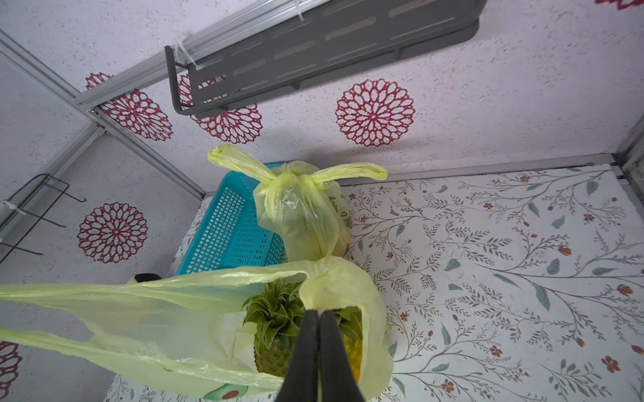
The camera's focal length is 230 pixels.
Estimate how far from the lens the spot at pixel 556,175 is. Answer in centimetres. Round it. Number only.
45

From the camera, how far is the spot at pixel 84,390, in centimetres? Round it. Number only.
61

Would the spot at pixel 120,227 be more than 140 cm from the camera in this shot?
no

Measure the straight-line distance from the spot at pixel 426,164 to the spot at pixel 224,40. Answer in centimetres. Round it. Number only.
52

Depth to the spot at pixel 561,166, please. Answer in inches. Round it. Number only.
19

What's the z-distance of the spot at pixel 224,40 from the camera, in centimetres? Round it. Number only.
40

